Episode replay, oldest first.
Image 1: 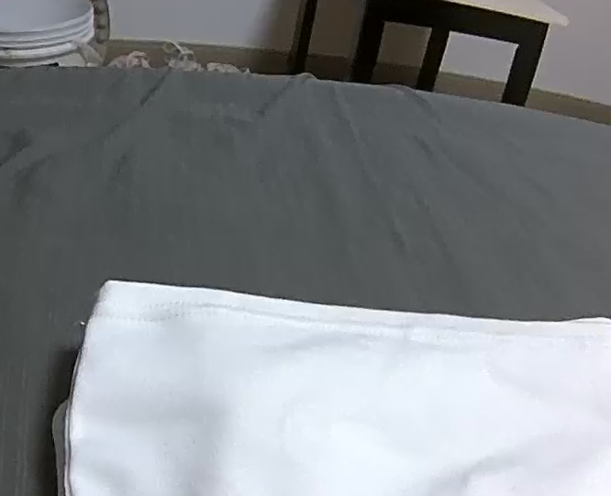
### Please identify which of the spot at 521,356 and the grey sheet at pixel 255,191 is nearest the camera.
spot at 521,356

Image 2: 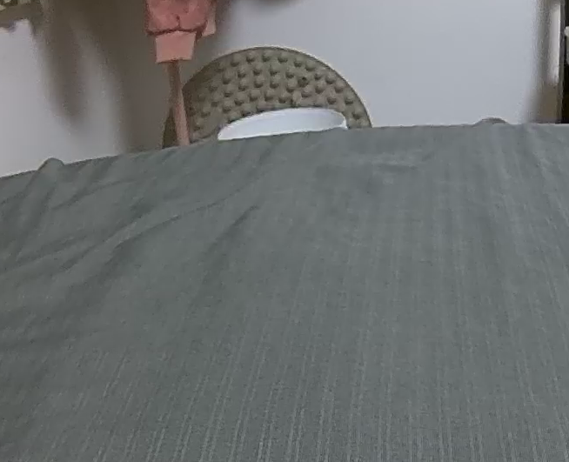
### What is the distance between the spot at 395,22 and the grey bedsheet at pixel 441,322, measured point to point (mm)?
1326

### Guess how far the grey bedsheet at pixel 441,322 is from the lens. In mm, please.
211

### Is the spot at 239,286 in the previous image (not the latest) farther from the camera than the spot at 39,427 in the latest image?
yes

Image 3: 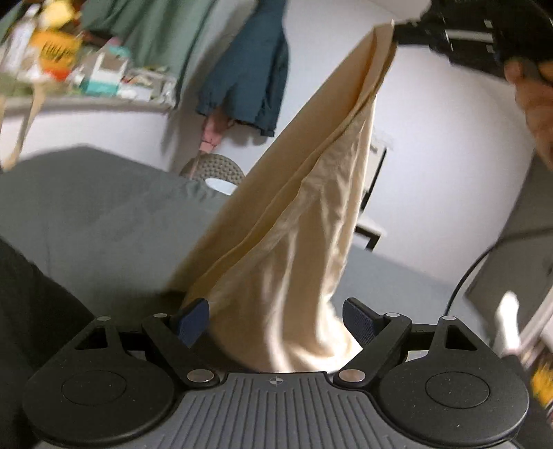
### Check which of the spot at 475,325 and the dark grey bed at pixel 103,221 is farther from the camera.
spot at 475,325

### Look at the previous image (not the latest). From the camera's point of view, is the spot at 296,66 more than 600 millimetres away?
yes

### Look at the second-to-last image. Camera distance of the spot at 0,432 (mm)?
197

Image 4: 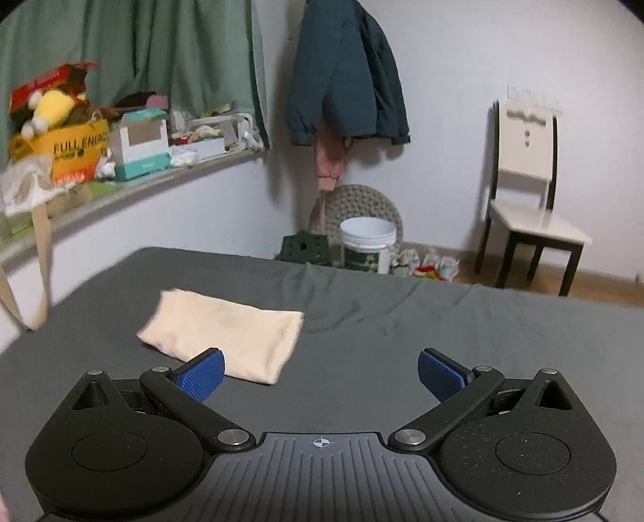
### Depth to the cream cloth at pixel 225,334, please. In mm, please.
354

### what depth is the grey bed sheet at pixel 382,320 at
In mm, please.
396

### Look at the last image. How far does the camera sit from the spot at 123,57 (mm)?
843

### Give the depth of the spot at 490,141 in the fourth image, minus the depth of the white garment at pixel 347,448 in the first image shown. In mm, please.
982

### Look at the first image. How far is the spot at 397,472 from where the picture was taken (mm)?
203

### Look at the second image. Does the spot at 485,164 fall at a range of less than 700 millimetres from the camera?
yes

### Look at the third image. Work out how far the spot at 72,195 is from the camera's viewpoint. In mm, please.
353

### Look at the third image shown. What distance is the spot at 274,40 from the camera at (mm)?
1129

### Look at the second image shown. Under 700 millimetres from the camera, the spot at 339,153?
yes

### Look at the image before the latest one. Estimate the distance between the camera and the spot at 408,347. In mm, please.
90

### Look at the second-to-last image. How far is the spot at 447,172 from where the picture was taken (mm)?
1739

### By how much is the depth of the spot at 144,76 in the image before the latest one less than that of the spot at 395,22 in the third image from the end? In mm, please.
495

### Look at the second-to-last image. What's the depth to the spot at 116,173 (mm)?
509

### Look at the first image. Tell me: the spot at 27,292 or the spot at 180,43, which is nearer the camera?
spot at 27,292

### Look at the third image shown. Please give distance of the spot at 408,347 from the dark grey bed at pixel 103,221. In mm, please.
418

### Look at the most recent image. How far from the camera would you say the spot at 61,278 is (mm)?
433

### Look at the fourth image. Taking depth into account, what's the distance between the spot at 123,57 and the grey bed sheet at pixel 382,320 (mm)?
1482

